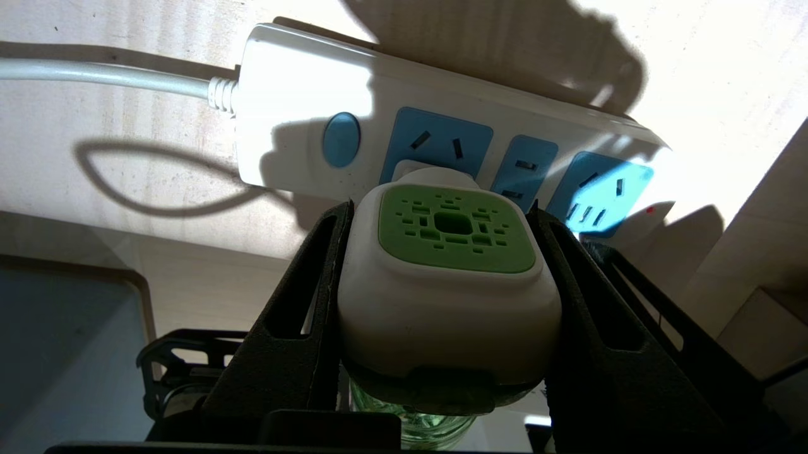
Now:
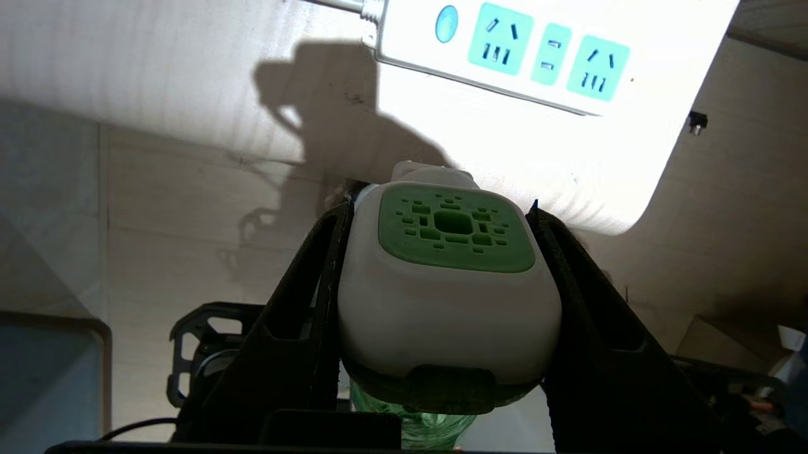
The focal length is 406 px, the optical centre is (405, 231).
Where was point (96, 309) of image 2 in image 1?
[130, 261]
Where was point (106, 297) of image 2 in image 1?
[136, 253]
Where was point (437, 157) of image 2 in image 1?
hidden
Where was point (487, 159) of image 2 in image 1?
hidden
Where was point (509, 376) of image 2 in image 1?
on the gripper
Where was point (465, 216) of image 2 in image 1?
on the gripper
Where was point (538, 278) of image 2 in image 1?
on the gripper
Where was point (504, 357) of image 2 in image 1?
on the gripper
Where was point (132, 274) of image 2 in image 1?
hidden
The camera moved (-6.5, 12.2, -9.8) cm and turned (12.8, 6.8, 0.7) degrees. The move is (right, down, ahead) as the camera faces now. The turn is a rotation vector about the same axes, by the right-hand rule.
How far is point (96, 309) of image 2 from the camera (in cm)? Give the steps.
Match in image 1: (130, 261)
Lens distortion: small
Without the rotation = (130, 261) rotated by (-12.8, -6.8, -0.7) degrees = (38, 368)
Parallax in y = 368 - 309 = 59 px
Pixels from centre = 368 - 231 = 137 px
Depth = (focal length × move down - pixels from centre × move ahead) / parallax = (406 × 12.2 - 137 × (-9.8)) / 59 = (4953.2 - (-1342.6)) / 59 = 6295.8 / 59 = 106.7 cm
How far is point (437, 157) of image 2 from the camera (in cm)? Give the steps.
Match in image 1: hidden, so can't triangulate
Depth ≈ 28.5 cm
